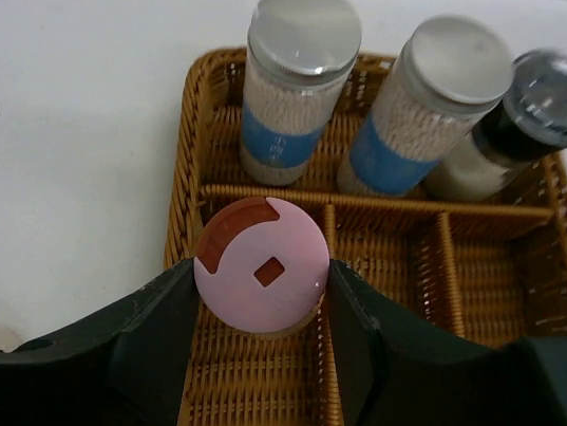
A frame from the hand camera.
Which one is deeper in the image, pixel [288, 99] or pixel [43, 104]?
The more distant is pixel [43, 104].
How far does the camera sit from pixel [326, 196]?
Somewhere near 284 mm.
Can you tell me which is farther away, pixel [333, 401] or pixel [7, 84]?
Looks like pixel [7, 84].
